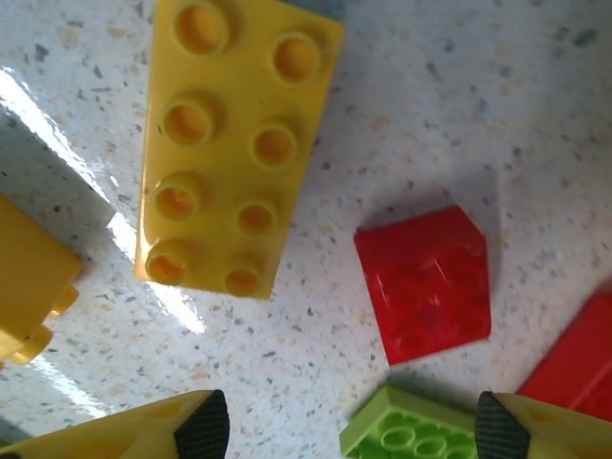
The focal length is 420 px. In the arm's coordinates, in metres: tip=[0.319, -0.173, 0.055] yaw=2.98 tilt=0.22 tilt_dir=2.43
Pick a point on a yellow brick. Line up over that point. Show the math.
Yellow brick: at (243, 67)
Where the gripper would land: (326, 293)
Offset right in the image ≈ -0.015 m
Offset up in the image ≈ 0.067 m
Image right, in the arm's axes = (cos(yaw), sin(yaw)) = (cos(2.98), sin(2.98)) = (-0.987, 0.161)
Image up, in the arm's axes = (-sin(yaw), cos(yaw)) = (-0.161, -0.987)
Move = offset right × image right + offset up × image up = -0.015 × (-0.987, 0.161) + 0.067 × (-0.161, -0.987) = (0.004, -0.069) m
New position = tip + move = (0.319, -0.173) + (0.004, -0.069) = (0.323, -0.242) m
Length of the move = √(0.004² + (-0.069)²) = 0.069 m
Lined up already (within 0.02 m)? 0.069 ≥ 0.02, so no
